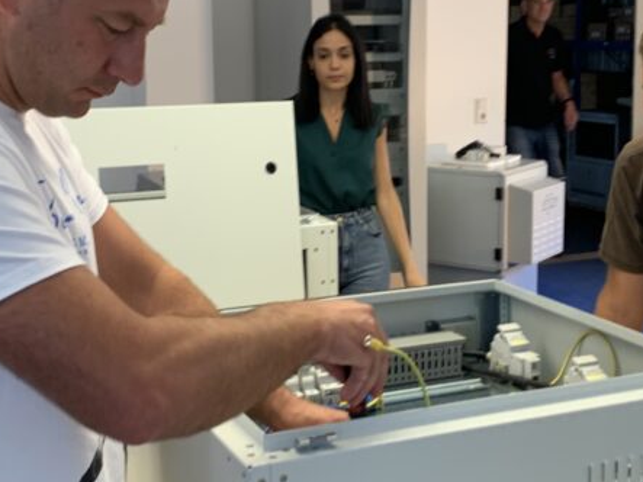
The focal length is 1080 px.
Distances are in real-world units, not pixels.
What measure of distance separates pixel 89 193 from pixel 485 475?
0.54 metres

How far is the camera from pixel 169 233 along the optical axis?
2.64m

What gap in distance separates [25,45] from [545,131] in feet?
17.7

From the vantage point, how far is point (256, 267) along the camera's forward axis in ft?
8.99

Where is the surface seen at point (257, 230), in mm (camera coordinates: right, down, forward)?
(-162, -29, 2735)

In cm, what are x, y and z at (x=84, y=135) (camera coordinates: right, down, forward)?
(-55, -24, 247)

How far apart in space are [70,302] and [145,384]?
9 cm

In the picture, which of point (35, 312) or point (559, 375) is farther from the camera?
point (559, 375)

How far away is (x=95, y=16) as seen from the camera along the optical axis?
3.03 ft

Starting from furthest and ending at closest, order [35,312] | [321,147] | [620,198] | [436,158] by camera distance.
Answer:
[436,158] → [321,147] → [620,198] → [35,312]

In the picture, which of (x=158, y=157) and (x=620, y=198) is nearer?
(x=620, y=198)

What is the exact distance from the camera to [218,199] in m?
2.69

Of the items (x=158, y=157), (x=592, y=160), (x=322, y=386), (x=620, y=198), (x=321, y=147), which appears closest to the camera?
(x=322, y=386)

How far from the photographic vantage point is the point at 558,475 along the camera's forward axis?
1.07m

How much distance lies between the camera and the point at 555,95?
6214mm

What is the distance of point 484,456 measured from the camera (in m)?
1.03

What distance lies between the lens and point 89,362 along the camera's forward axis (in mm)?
839

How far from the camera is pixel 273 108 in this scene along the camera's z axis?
2747 millimetres

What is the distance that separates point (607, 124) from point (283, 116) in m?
4.87

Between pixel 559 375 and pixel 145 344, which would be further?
pixel 559 375

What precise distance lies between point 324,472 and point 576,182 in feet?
22.3

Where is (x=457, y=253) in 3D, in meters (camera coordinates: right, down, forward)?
(0.64, 0.05, 5.07)

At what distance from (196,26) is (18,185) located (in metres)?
4.02
